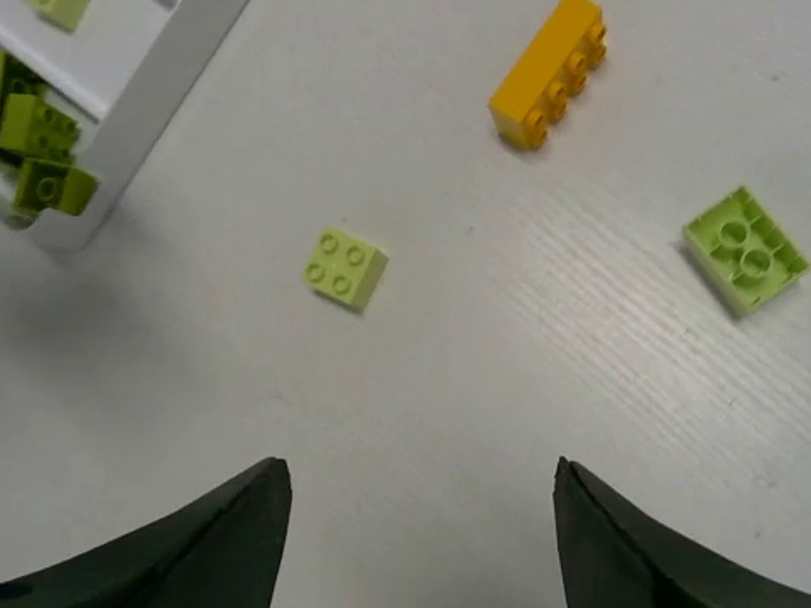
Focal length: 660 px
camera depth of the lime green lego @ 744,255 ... 285 mm.
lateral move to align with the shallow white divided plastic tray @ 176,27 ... Left 145 mm.
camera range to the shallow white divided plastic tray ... 356 mm.
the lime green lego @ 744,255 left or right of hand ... Right.
